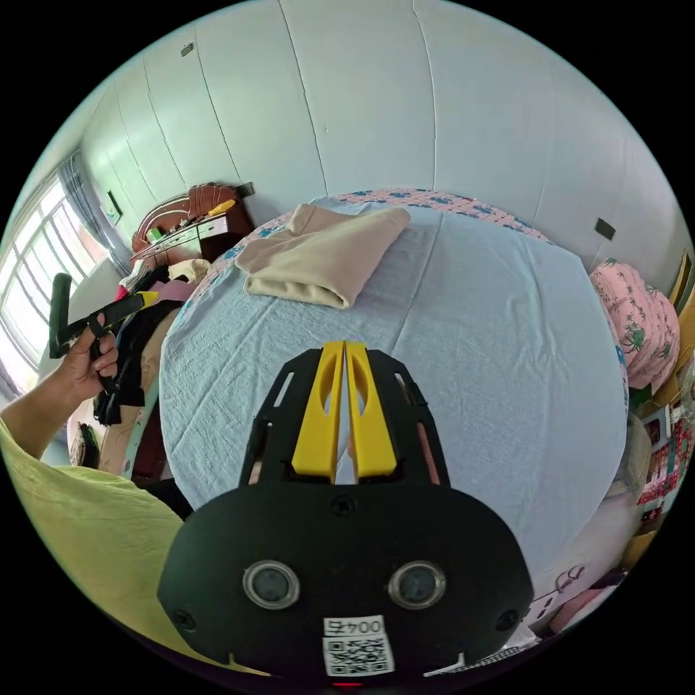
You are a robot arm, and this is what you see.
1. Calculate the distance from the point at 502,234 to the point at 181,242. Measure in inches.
72.6 in.
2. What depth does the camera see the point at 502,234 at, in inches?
16.9 in.
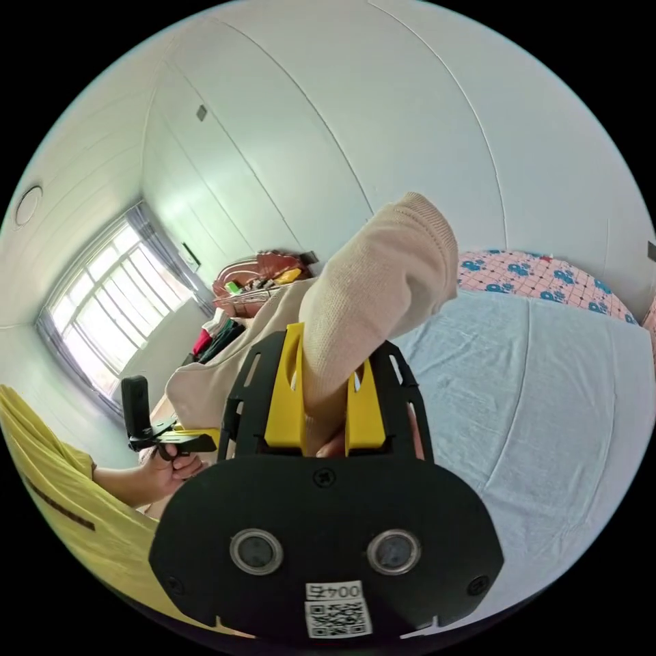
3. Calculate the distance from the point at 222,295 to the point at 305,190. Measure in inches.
77.7 in.
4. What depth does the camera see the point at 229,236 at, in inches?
53.9 in.
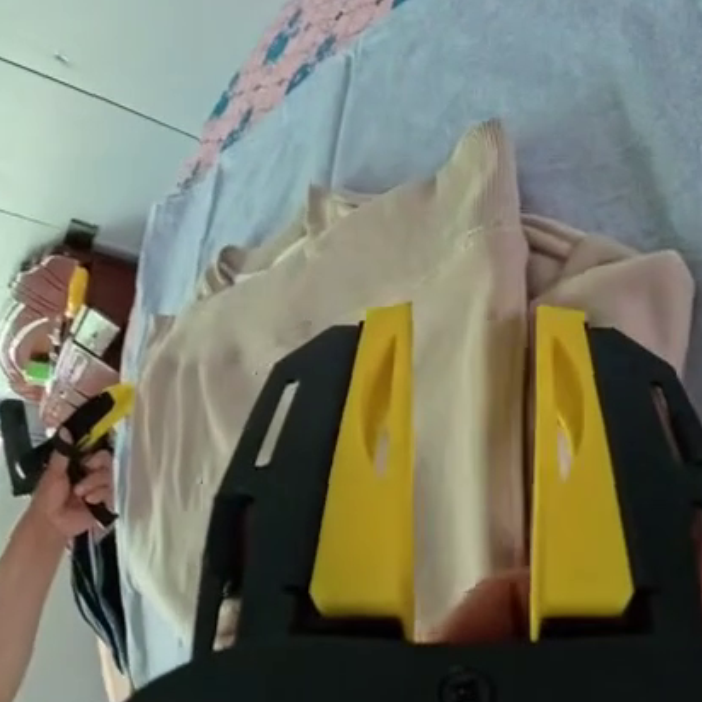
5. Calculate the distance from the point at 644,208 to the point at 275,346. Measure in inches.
9.5 in.
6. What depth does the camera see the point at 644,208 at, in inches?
6.0 in.
